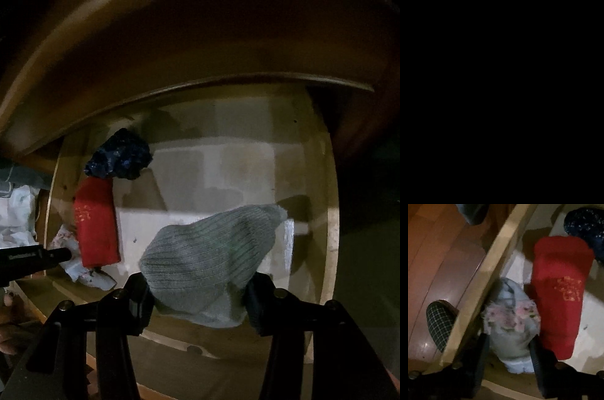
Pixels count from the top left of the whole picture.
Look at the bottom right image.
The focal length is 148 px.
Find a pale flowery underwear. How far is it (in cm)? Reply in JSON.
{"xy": [512, 324], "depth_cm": 10.8}
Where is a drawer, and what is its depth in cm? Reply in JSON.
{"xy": [502, 247], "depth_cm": 10.3}
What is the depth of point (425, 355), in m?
0.46
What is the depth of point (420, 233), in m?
0.42
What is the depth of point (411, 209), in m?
0.41
